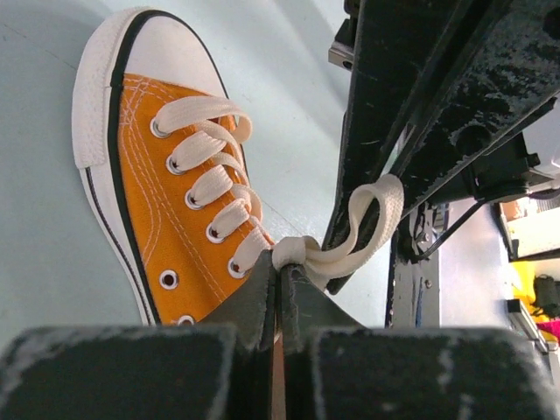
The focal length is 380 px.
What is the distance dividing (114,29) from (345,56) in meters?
0.099

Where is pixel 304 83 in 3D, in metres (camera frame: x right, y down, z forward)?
(0.022, -0.117, 0.347)

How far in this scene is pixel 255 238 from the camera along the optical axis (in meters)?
0.163

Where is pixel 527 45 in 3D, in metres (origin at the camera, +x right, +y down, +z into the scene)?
(0.050, -0.033, 0.075)

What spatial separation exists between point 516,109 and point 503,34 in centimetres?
1.9

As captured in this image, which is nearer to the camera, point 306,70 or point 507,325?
point 306,70

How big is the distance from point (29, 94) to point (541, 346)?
1089mm

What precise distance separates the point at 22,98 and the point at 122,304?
100 mm

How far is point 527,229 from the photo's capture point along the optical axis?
401.3 cm

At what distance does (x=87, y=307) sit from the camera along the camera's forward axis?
16.3 cm

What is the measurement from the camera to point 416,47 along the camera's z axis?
8.7cm

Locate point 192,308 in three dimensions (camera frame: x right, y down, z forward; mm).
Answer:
(-36, 41, 157)

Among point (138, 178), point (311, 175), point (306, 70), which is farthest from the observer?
point (306, 70)

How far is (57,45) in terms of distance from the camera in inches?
7.04

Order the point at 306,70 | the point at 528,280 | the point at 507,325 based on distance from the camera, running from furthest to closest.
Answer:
1. the point at 528,280
2. the point at 507,325
3. the point at 306,70

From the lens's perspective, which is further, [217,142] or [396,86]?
[217,142]

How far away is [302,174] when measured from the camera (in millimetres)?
312

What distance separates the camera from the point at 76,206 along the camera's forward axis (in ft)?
0.556

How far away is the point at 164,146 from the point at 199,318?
0.240ft

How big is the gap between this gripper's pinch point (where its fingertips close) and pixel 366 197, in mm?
48

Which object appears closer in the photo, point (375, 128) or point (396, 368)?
point (396, 368)

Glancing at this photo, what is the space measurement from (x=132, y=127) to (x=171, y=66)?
0.037 meters

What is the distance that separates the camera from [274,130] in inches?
11.67

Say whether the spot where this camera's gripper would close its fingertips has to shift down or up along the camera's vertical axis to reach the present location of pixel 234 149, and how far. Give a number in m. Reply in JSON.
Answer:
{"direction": "up", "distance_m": 0.047}

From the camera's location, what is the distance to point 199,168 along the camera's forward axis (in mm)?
163

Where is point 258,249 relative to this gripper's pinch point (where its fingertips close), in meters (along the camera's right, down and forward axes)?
(-0.009, -0.001, 0.013)

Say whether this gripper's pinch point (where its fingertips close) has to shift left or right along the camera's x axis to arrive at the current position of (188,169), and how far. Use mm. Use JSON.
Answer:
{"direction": "left", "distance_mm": 39}
